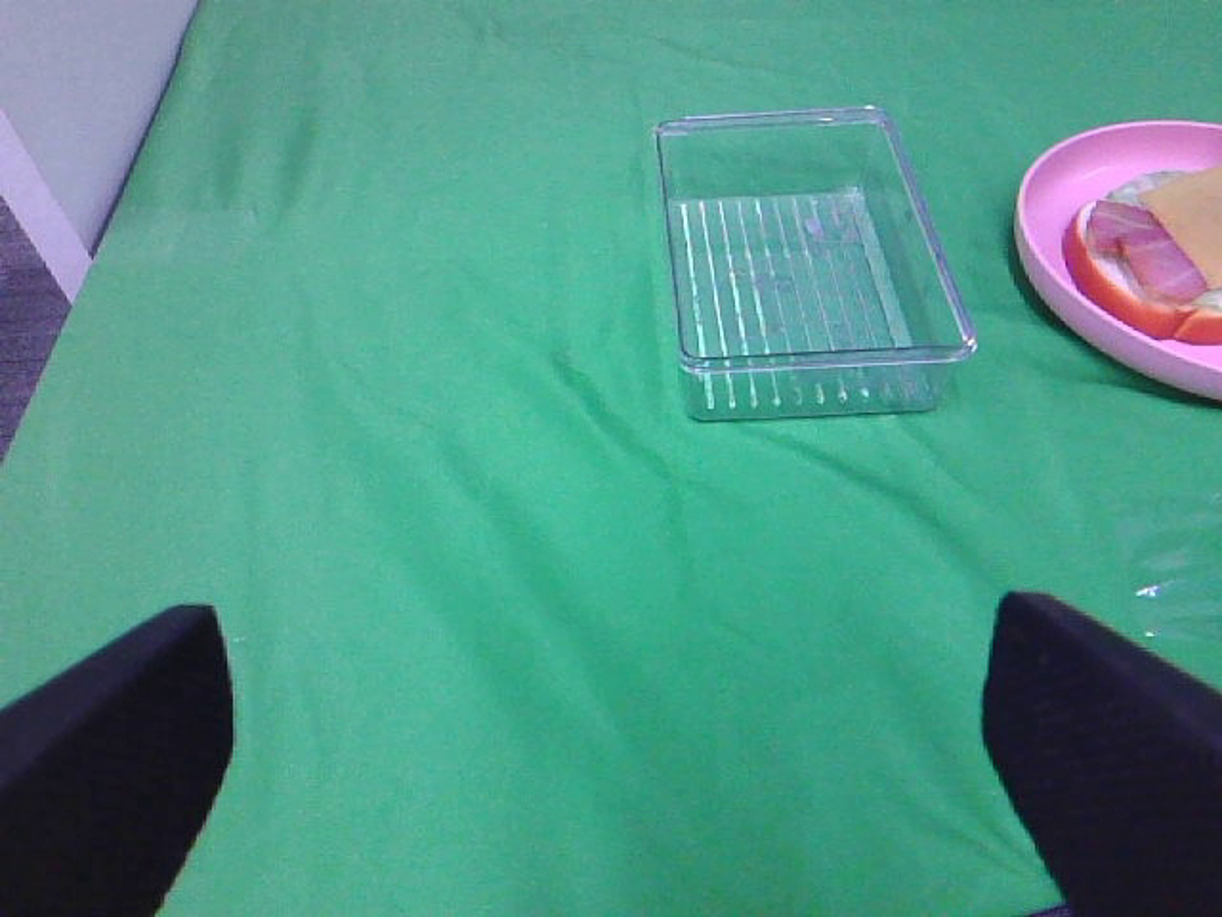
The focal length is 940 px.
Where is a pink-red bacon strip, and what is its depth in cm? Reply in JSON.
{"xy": [1121, 230], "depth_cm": 49.6}
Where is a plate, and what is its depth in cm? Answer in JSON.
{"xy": [1096, 161], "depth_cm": 55.1}
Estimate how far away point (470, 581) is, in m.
0.403
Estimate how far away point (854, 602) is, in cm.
39.3
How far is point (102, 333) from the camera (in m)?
0.507
